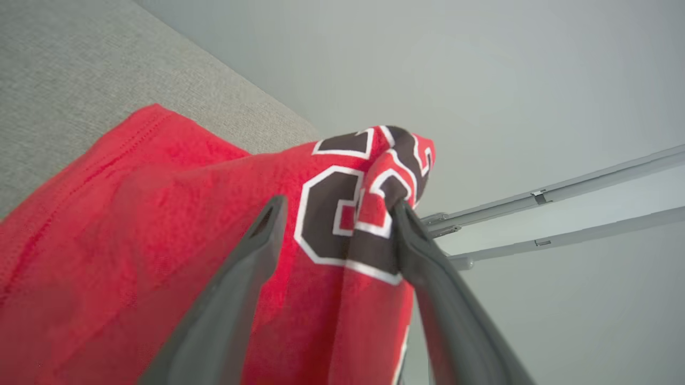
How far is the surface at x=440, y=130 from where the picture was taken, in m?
about 0.627 m
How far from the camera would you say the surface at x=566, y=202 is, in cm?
about 70.5 cm
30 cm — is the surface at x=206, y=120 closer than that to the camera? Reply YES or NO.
YES
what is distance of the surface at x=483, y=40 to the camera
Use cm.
about 45.3 cm
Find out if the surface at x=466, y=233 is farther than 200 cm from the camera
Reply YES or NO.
NO
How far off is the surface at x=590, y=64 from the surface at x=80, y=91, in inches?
about 28.1 in
